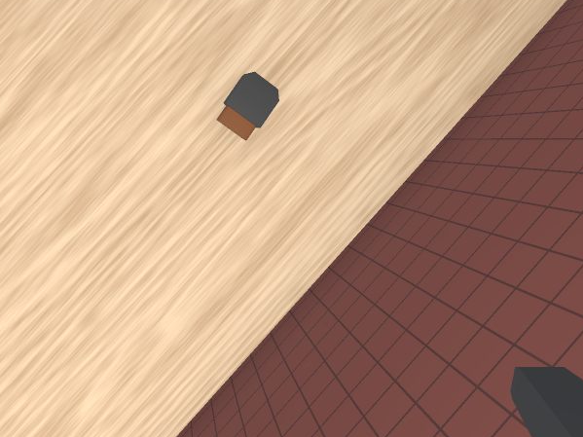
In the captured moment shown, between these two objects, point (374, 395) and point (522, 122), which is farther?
point (522, 122)

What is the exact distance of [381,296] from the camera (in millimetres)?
312

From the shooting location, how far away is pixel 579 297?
202 millimetres

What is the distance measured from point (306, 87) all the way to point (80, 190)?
0.167 m

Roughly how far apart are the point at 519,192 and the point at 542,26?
19.7 cm

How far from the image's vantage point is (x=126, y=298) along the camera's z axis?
14.61 inches

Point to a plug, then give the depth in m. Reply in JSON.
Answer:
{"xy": [248, 104], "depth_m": 0.359}

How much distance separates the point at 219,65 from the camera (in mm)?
363

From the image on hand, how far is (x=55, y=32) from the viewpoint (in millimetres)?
338

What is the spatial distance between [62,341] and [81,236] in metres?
0.072

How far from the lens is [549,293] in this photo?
8.46 inches

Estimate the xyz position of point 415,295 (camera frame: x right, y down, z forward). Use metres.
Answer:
(0.063, 0.039, 0.286)

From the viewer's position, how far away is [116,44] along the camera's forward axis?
1.138ft

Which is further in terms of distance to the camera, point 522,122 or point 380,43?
point 380,43

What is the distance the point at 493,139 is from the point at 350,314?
0.139 m

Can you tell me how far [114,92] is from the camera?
13.81 inches

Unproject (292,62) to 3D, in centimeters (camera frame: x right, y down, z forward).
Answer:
(0.1, -10.7, 37.3)
